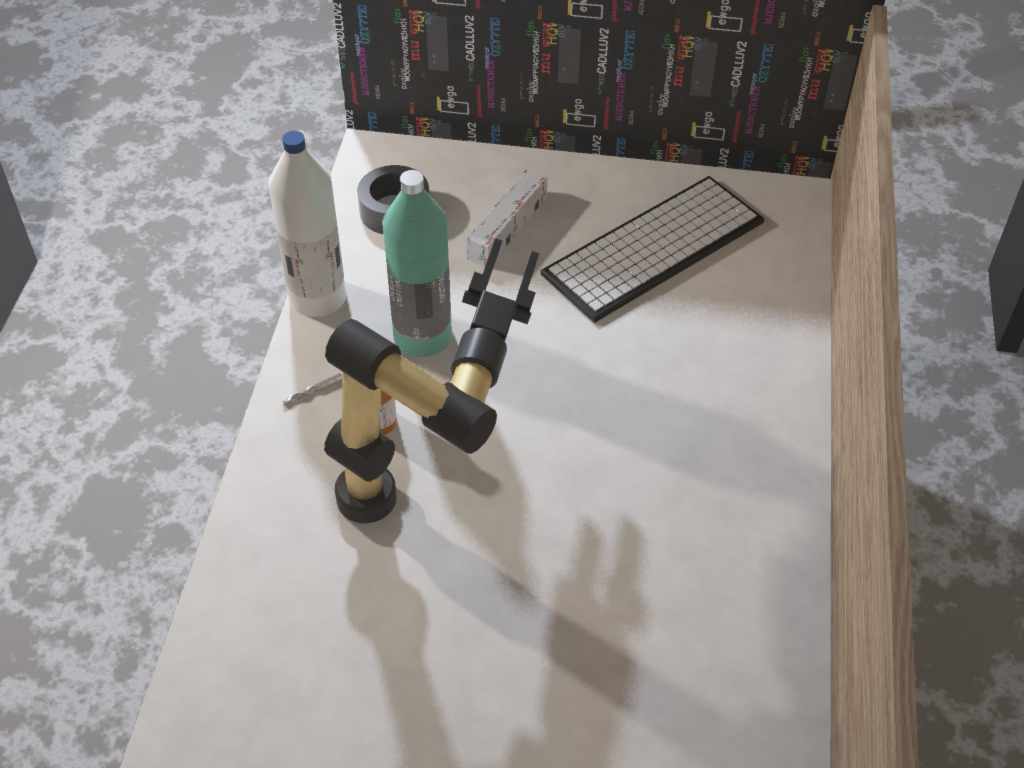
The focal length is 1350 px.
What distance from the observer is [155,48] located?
11.947 feet

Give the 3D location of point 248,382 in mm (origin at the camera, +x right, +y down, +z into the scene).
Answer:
(-564, -3, 2894)

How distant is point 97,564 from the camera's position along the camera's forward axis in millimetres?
2601

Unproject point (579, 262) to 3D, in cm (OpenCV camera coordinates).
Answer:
(10.5, -18.9, 210.4)

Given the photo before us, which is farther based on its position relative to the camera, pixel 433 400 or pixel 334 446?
pixel 334 446

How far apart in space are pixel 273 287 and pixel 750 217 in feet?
4.254

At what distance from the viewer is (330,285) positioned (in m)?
2.009

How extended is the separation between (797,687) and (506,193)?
3.000ft

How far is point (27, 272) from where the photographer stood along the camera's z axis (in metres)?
3.074

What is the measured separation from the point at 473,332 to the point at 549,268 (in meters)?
0.437

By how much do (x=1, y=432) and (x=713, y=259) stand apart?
1562 mm

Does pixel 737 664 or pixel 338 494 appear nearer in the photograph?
pixel 737 664

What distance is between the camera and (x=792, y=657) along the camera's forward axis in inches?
66.24

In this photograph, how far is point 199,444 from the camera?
2787 mm

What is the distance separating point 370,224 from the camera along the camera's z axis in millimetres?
2159

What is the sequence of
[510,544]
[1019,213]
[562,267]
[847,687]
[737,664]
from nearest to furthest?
1. [847,687]
2. [737,664]
3. [510,544]
4. [562,267]
5. [1019,213]

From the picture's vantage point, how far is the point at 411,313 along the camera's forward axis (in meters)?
1.925
